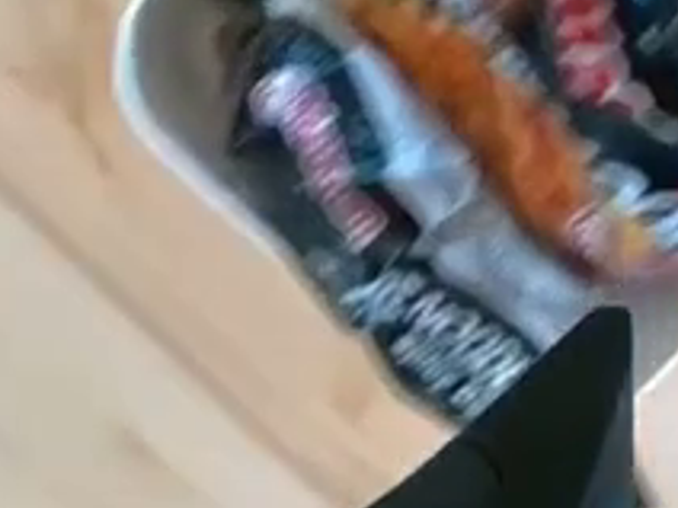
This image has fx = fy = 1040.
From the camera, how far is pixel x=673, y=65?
16.4 centimeters or so.
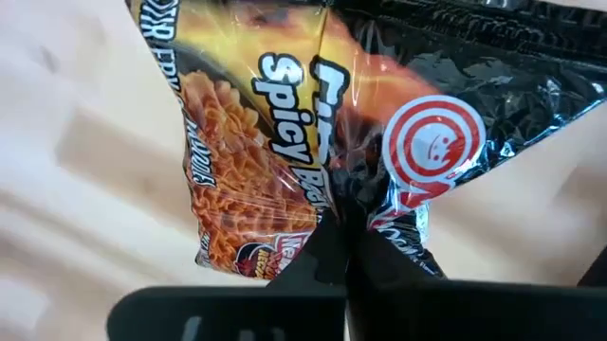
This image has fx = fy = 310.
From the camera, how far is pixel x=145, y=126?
19.1 centimeters or so.
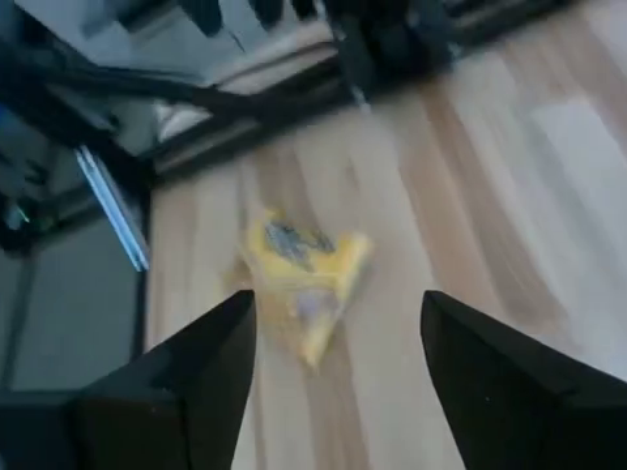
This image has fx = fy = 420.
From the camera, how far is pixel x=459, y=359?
8.5 centimeters or so.
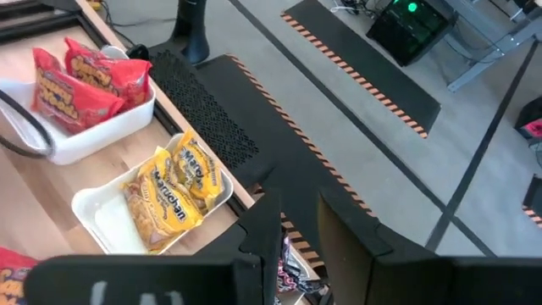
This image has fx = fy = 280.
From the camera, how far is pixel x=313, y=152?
166.3 centimeters or so.
